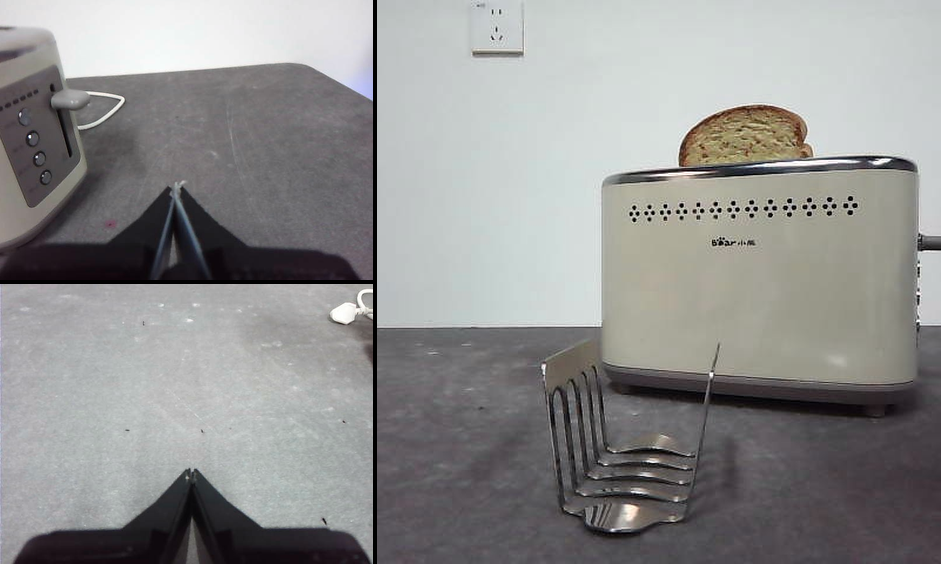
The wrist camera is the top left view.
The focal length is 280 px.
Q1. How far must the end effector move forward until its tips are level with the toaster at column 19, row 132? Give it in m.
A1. 0.096 metres.

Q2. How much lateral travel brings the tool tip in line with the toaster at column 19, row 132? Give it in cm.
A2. 12.8 centimetres to the left.

